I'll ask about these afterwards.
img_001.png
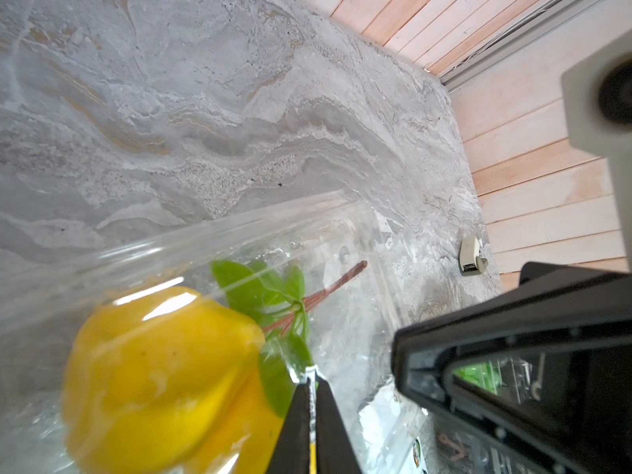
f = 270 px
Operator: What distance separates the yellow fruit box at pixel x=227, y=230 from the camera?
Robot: 0.163 m
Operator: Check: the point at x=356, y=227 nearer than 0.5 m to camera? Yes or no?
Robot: Yes
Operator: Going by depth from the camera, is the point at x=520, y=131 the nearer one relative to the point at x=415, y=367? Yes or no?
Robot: No
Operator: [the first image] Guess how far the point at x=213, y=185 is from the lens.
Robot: 0.162 m
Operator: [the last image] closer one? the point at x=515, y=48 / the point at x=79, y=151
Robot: The point at x=79, y=151
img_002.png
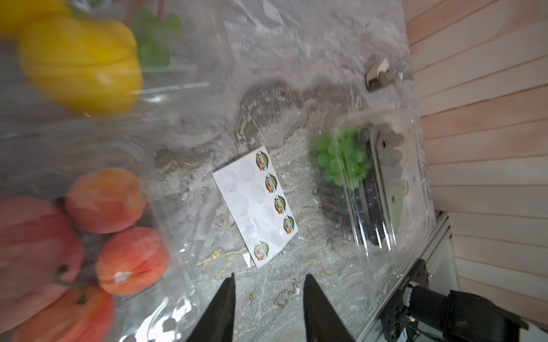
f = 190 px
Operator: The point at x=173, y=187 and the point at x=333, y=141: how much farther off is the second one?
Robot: 0.050 m
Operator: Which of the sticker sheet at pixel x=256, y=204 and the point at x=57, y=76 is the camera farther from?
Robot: The sticker sheet at pixel x=256, y=204
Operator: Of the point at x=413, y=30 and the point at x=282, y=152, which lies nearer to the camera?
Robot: The point at x=282, y=152
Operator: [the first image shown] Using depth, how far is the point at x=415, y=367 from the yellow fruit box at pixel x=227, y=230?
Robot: 0.124 m
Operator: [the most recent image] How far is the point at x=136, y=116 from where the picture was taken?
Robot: 0.168 m
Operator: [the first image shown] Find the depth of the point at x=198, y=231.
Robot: 0.151 m
